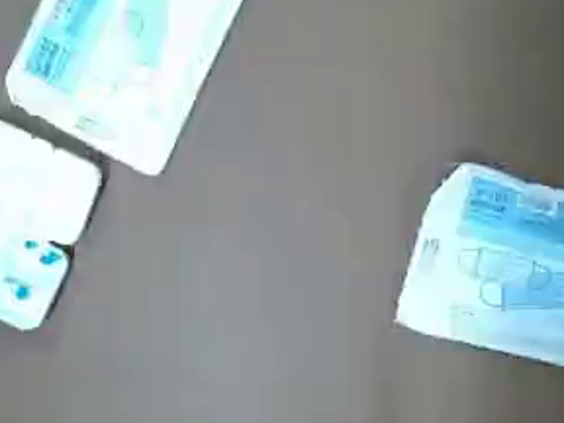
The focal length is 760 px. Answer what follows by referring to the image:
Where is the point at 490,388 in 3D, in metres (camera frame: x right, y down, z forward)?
(0.179, 0.152, 0.631)

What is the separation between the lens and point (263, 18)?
24.91 inches

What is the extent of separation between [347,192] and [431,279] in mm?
100

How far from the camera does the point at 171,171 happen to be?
64.8cm

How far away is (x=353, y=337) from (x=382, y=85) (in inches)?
8.36

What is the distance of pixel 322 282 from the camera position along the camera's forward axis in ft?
2.104

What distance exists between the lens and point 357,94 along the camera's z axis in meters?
0.628

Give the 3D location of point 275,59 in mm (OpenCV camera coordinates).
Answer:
(-4, -123, 634)

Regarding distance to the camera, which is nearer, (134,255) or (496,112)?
(496,112)

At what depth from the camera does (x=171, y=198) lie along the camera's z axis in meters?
0.650

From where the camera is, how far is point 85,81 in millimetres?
641

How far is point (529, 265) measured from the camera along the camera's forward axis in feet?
1.993

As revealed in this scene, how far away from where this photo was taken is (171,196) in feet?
2.132

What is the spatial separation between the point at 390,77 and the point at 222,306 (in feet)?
0.780

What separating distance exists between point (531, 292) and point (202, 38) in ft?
1.112

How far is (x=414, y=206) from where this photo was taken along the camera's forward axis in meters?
0.629

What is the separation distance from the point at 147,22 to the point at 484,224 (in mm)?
317

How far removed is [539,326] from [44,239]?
0.421 meters

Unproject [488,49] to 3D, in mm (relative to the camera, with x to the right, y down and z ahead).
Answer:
(168, -130, 615)
